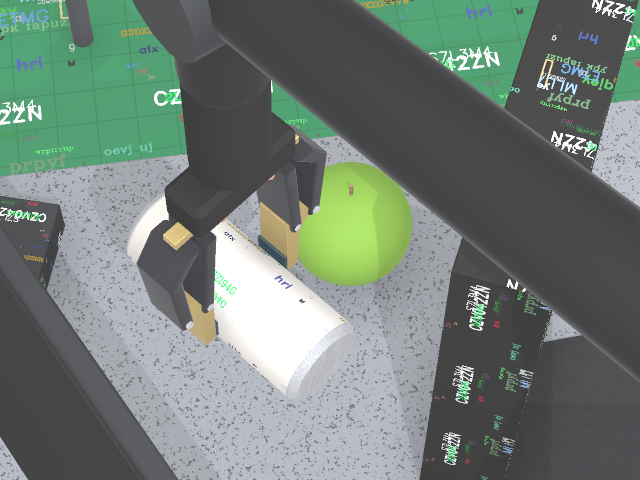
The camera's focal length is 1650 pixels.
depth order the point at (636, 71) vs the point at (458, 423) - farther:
point at (636, 71)
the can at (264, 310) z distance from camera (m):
0.889
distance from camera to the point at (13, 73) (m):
2.205
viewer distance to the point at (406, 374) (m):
1.086
